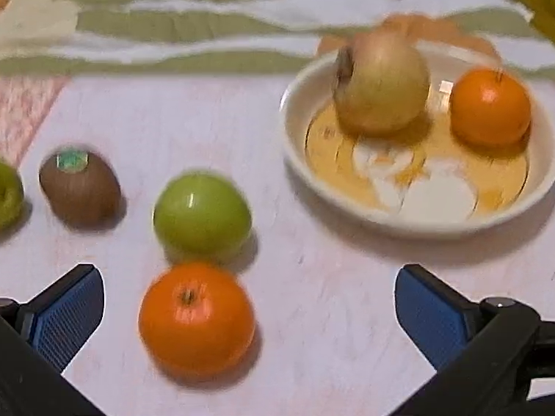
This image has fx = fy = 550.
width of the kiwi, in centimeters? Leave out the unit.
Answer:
4.8
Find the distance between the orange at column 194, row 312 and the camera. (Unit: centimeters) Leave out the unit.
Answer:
25.5
